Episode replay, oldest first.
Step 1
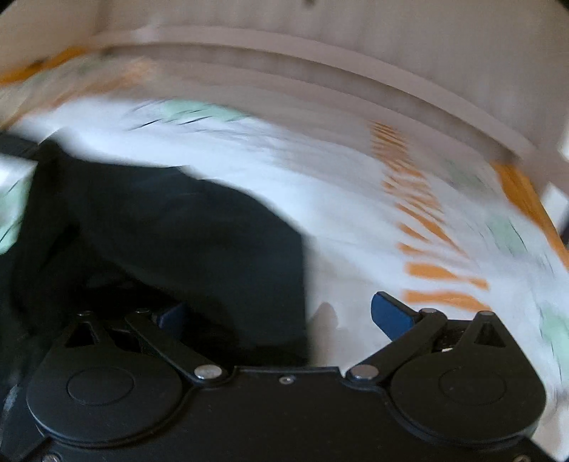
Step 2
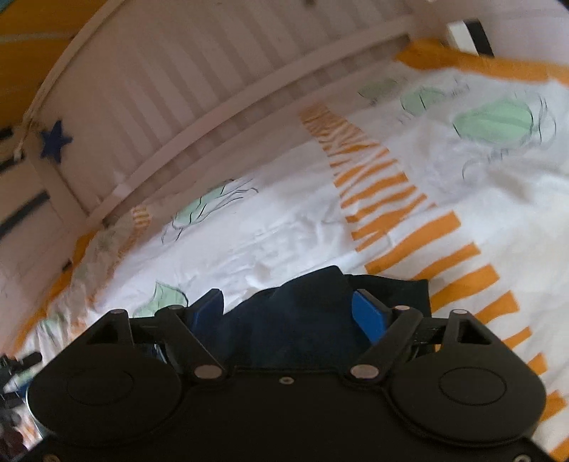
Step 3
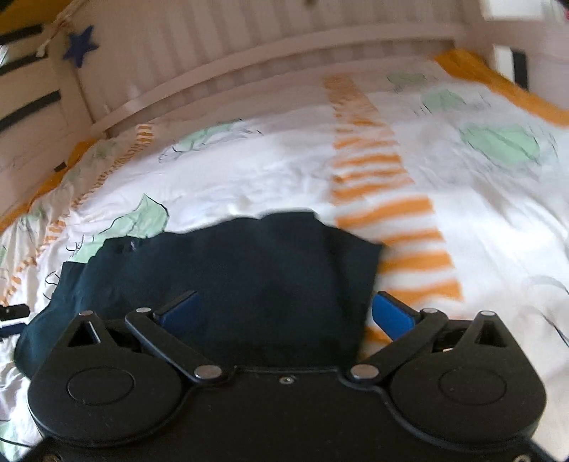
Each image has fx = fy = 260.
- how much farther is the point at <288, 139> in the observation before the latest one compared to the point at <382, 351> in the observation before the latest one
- 668 mm
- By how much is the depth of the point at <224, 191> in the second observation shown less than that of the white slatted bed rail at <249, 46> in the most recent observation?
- 169 mm
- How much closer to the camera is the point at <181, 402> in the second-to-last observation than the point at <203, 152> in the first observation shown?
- 227 mm
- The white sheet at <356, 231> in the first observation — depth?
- 243 mm
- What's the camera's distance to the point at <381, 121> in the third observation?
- 439 mm
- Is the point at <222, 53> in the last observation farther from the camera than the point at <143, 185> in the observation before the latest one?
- No
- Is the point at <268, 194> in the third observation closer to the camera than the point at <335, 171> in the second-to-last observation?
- Yes
